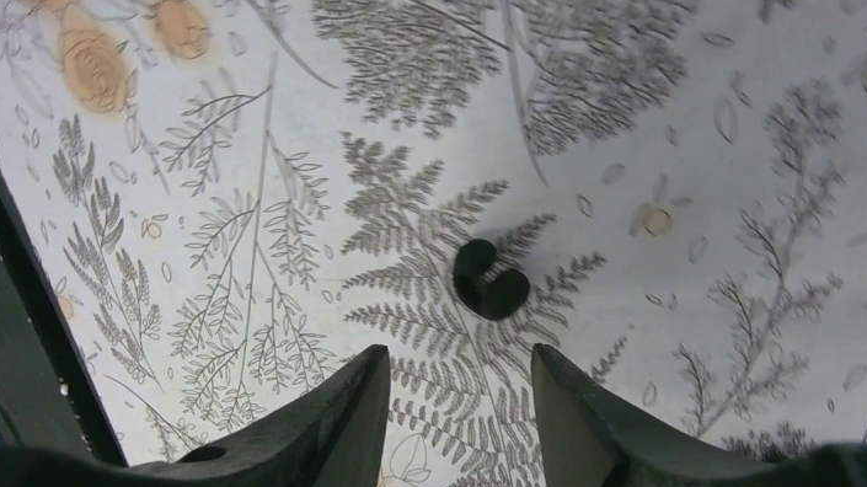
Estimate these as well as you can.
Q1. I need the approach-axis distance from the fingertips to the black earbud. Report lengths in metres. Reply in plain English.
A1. Roughly 0.024 m.

